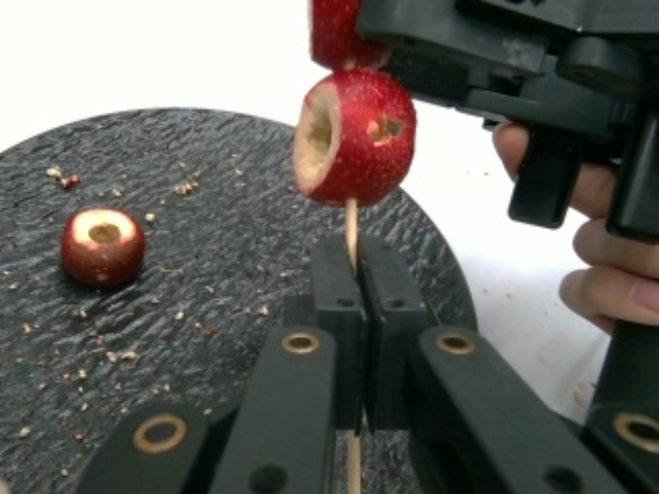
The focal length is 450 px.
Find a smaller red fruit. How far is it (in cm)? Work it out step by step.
Position in the image: (103, 237)
Opposite edges: (102, 208), (102, 287)
Span in pixels = 287 - 208 = 79 px
True span ≈ 3.0 cm
Distance from the camera = focal length × true span / span in pixels = 450 × 3.0 / 79 = 17.1 cm
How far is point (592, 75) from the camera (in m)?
0.09
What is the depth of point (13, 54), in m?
0.27
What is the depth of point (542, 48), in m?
0.09
